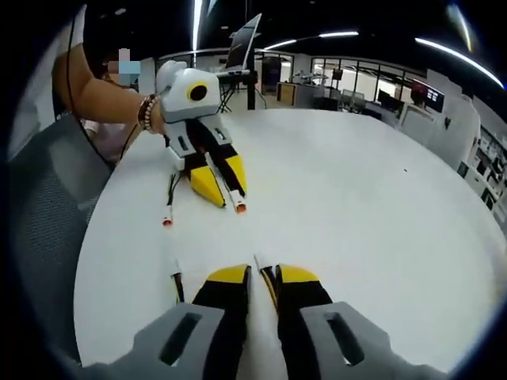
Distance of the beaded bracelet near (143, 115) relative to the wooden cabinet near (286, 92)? About 5117 millimeters.
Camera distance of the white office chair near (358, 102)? About 3802 millimeters.
